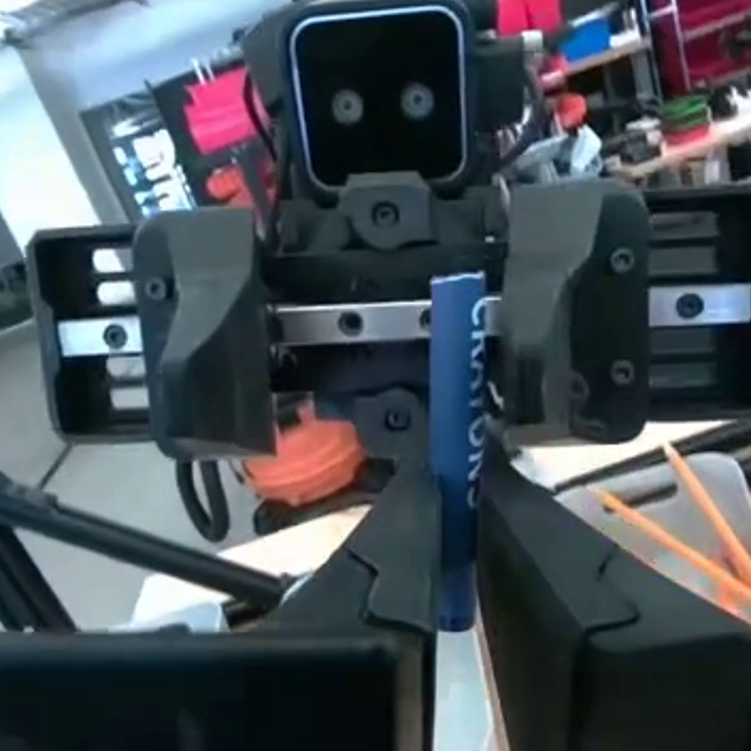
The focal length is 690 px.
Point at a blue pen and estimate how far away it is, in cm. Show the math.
Location: (458, 292)
Edges: (457, 275), (457, 630)
Size in the image = 630 - 275 = 355 px
Actual size ≈ 5.2 cm
Depth = focal length * actual size / size in the image = 690 * 5.2 / 355 = 10.1 cm
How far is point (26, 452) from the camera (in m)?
3.875
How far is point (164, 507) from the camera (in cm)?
280.0
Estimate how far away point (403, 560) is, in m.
0.071
